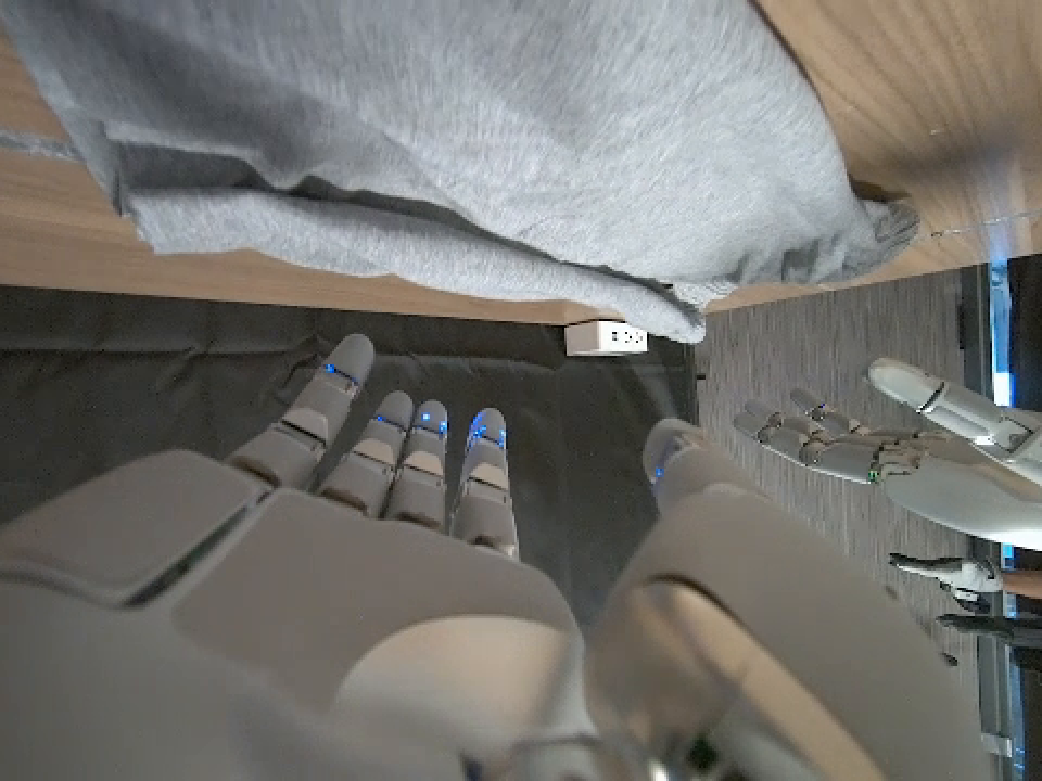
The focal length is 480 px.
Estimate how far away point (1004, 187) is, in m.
0.32
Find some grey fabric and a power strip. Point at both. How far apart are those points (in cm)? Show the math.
Grey fabric: pixel (485, 148), depth ≈ 18.0 cm
Power strip: pixel (606, 337), depth ≈ 76.8 cm
Gap across the image ≈ 22.5 cm
Depth gap = 76.8 − 18.0 = 58.8 cm
Total distance = √(gap across the image² + depth gap²) = √(22.5² + 58.8²) = 63.0 cm
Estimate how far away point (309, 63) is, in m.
0.14
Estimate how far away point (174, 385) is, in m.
0.45
